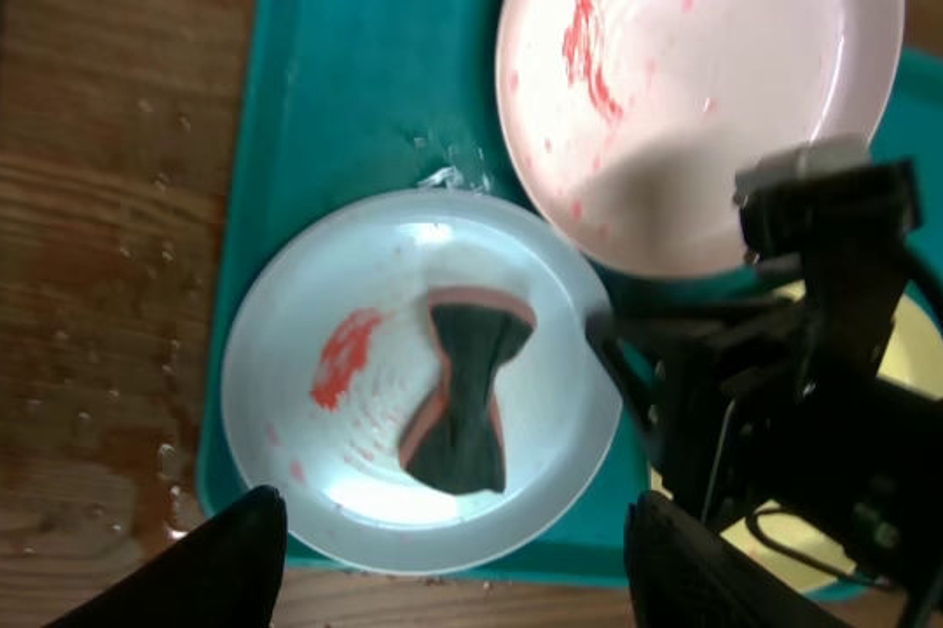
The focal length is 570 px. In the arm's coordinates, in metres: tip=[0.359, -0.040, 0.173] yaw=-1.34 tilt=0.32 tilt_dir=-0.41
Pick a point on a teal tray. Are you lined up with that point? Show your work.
Teal tray: at (369, 110)
Spot straight below the gripper: (381, 312)
Offset right in the image ≈ -0.004 m
Offset up in the image ≈ 0.089 m
Image right, in the arm's axes = (cos(yaw), sin(yaw)) = (cos(-1.34), sin(-1.34)) = (0.229, -0.973)
Image up, in the arm's axes = (-sin(yaw), cos(yaw)) = (0.973, 0.229)
Move = offset right × image right + offset up × image up = -0.004 × (0.229, -0.973) + 0.089 × (0.973, 0.229) = (0.086, 0.024) m
Target = tip + move = (0.359, -0.040) + (0.086, 0.024) = (0.445, -0.016) m
Distance to move = √(0.086² + 0.024²) = 0.089 m
Lined up (within 0.02 m)? 0.089 ≥ 0.02, so no
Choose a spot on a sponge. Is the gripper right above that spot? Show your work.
Sponge: at (449, 452)
Spot straight below the gripper: (381, 312)
Offset right in the image ≈ 0.027 m
Offset up in the image ≈ -0.059 m
Image right, in the arm's axes = (cos(yaw), sin(yaw)) = (cos(-1.34), sin(-1.34)) = (0.229, -0.973)
Image up, in the arm's axes = (-sin(yaw), cos(yaw)) = (0.973, 0.229)
Move = offset right × image right + offset up × image up = 0.027 × (0.229, -0.973) + (-0.059) × (0.973, 0.229) = (-0.051, -0.040) m
Target = tip + move = (0.359, -0.040) + (-0.051, -0.040) = (0.308, -0.080) m
Distance to move = √((-0.051)² + (-0.040)²) = 0.065 m
Lined up (within 0.02 m)? 0.065 ≥ 0.02, so no
